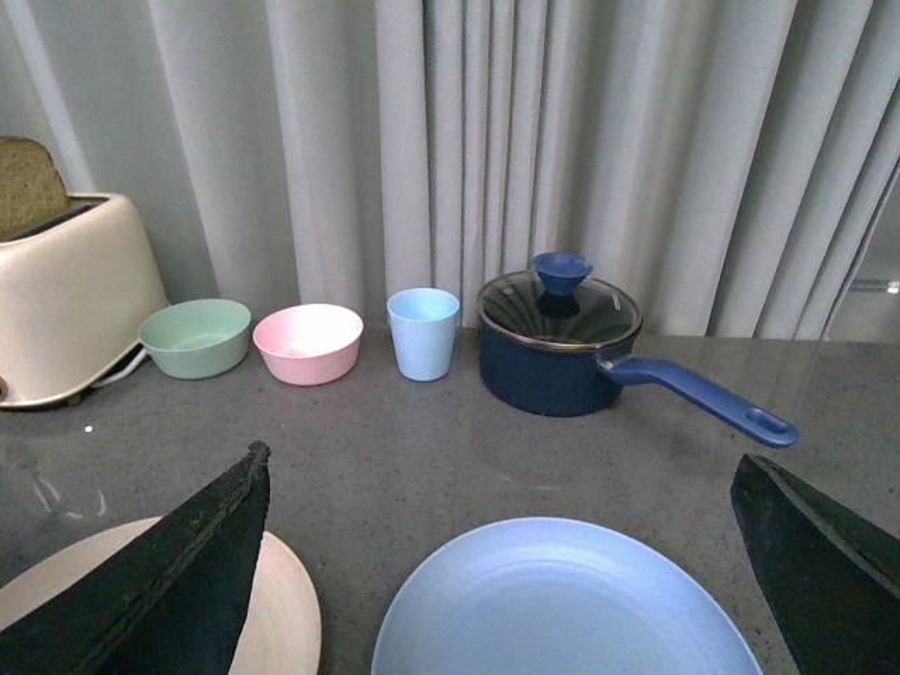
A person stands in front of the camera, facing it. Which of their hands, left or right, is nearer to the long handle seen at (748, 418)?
Left.

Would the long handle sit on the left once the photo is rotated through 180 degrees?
Yes.

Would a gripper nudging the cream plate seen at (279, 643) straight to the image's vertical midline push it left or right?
Right.

